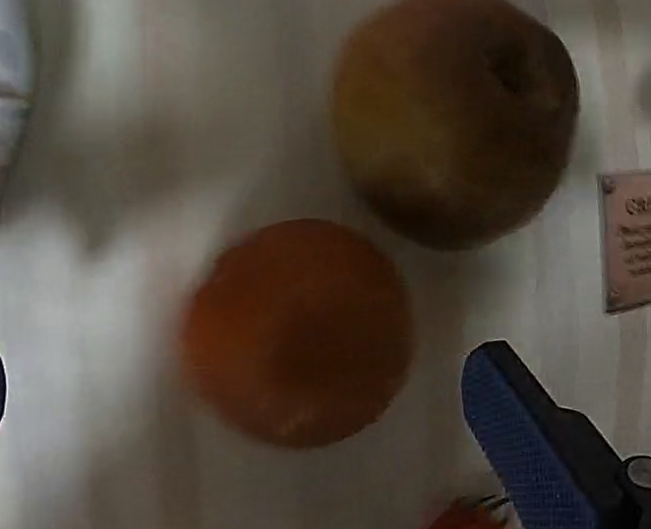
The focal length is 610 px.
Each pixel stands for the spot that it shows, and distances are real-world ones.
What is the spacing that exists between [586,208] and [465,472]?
0.09m

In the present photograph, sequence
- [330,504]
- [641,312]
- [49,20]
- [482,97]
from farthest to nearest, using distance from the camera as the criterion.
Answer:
[641,312] → [330,504] → [49,20] → [482,97]

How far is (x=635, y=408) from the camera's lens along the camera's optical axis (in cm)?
19.9

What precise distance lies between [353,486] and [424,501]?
2.5cm

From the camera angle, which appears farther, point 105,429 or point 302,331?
point 105,429

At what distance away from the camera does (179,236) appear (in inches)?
6.28

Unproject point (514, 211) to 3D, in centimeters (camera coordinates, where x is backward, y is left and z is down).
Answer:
(-12.5, -4.1, -1.0)

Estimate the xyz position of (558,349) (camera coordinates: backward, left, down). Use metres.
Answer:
(-0.188, -0.077, 0.030)

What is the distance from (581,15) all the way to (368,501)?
0.17m

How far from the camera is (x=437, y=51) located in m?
0.12

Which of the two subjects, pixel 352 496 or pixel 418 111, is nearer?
pixel 418 111

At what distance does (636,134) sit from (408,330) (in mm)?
120

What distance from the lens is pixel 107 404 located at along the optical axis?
15.8cm

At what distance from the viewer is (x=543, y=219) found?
7.23 inches

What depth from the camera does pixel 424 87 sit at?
0.12m

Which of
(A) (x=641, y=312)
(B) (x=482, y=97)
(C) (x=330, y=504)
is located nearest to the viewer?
(B) (x=482, y=97)

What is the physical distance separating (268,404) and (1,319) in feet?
0.28

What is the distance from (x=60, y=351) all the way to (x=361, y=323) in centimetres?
8.5

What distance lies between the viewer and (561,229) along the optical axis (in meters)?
0.18

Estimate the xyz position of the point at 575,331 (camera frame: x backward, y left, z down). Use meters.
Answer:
(-0.189, -0.084, 0.024)

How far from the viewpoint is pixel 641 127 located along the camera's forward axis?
7.55 inches

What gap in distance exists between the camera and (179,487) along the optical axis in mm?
164
